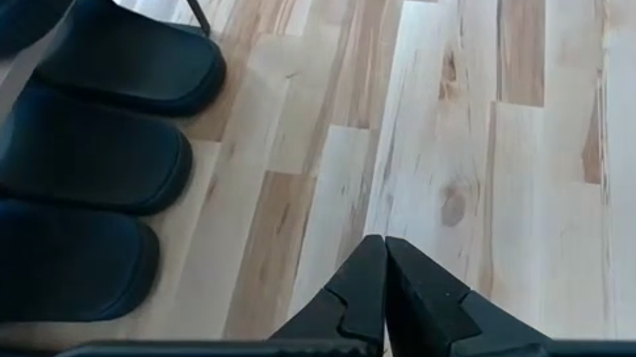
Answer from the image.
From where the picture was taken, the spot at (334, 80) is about 378mm away.
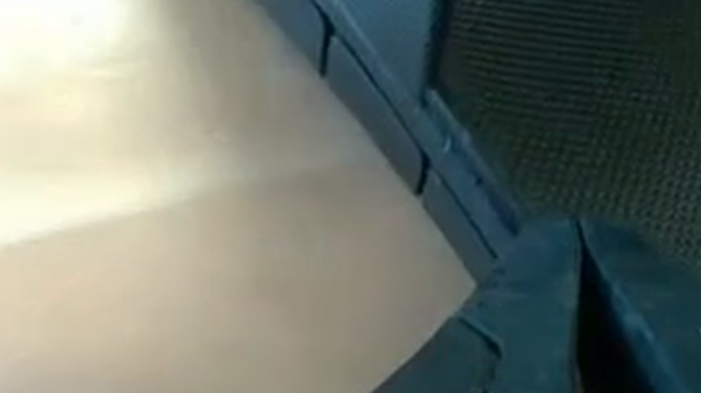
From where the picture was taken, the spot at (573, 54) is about 140mm away.
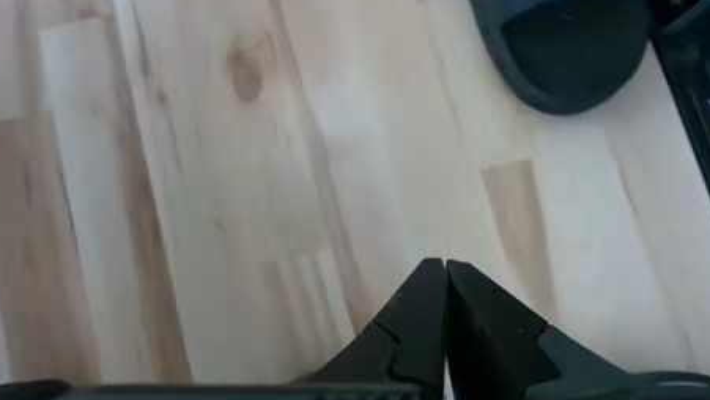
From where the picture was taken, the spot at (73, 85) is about 305mm away.
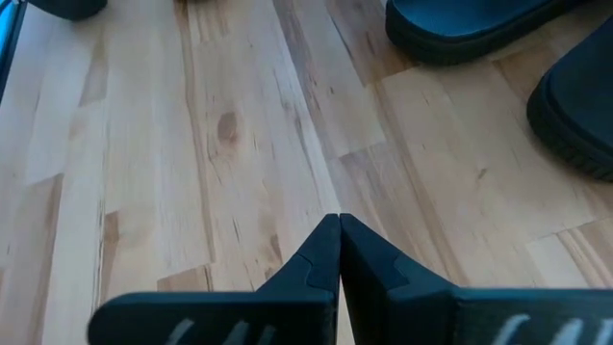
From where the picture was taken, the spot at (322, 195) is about 205mm away.
